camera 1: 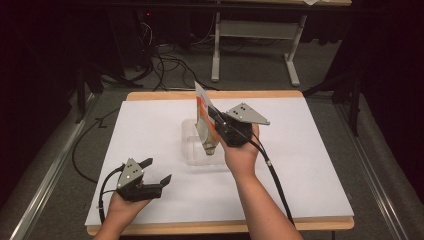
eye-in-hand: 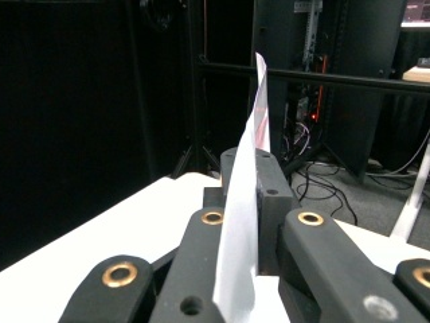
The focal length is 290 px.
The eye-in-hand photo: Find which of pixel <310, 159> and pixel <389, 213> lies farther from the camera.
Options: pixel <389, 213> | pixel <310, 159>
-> pixel <310, 159>
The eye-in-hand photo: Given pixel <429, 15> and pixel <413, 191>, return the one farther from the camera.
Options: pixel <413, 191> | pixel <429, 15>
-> pixel <413, 191>
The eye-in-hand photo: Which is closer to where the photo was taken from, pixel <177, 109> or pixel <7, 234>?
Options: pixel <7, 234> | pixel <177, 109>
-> pixel <7, 234>
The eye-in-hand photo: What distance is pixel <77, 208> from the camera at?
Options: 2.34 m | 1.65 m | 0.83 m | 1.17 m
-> 1.17 m
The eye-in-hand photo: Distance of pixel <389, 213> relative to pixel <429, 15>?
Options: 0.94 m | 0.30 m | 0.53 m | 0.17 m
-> 0.94 m
